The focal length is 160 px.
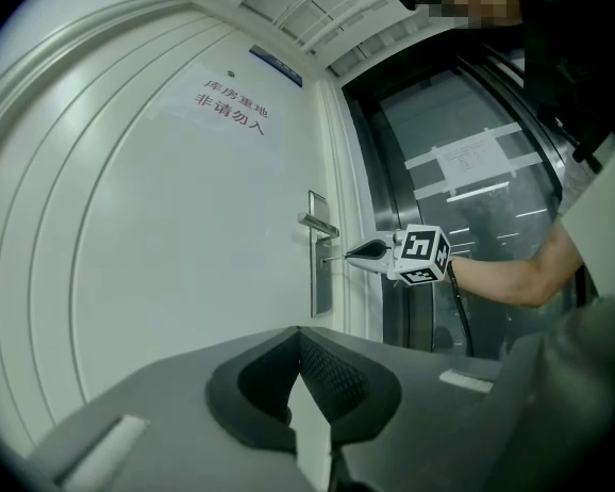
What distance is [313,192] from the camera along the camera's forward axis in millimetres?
427

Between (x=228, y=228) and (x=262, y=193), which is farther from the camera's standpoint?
(x=262, y=193)

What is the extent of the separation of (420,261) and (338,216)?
27.6 cm

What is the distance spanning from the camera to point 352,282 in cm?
43.0

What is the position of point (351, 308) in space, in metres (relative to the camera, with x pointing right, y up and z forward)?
(0.121, -0.168, 0.410)

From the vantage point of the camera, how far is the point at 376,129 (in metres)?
0.813

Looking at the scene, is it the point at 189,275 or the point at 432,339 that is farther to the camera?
the point at 432,339

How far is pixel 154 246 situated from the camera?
165 mm

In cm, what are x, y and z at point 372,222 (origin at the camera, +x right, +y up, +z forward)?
(27.3, 10.1, 64.3)

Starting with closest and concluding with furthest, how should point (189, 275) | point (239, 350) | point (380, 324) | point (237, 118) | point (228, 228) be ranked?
point (239, 350), point (189, 275), point (228, 228), point (237, 118), point (380, 324)

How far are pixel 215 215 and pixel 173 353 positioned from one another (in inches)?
8.65

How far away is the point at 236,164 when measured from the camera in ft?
0.906

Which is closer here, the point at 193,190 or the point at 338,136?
the point at 193,190

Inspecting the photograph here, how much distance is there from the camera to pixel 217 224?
0.779 ft

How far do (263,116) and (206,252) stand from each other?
0.374 metres

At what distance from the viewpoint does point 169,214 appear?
0.605ft

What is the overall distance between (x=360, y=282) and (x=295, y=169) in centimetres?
35.8

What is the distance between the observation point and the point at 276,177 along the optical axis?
0.344m

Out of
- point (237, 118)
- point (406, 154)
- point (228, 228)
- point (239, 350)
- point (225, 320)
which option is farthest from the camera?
point (406, 154)

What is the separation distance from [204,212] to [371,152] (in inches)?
31.82

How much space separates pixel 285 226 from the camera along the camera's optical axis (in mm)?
343

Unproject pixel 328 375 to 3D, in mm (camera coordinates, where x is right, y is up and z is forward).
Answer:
(12, -70, 72)

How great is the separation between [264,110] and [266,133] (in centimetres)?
9.1
